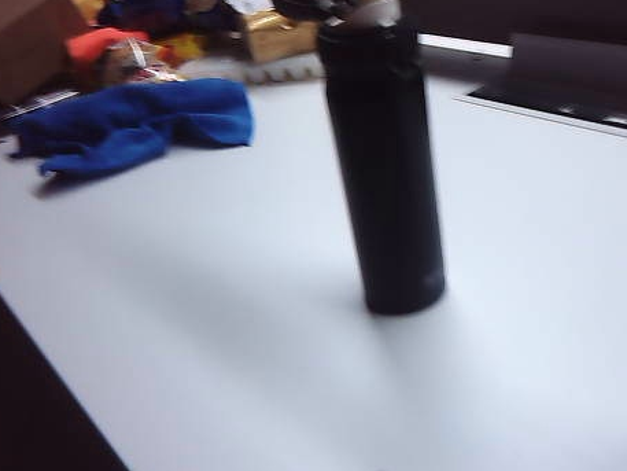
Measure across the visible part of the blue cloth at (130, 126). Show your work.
Physical size: about 30.7 cm
Opposite edges: (17, 151), (249, 101)
Apparent size = sqrt((249 - 17)^2 + (151 - 101)^2) = 237 px
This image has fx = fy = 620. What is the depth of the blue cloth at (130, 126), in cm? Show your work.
Distance from the camera = focal length * physical size / apparent size = 620 * 30.7 / 237 = 80.3 cm
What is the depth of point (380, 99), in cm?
36.2
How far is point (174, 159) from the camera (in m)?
0.757
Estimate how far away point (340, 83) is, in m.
0.361
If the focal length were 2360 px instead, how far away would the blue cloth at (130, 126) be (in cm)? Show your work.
Distance from the camera = focal length * physical size / apparent size = 2360 * 30.7 / 237 = 305.7 cm
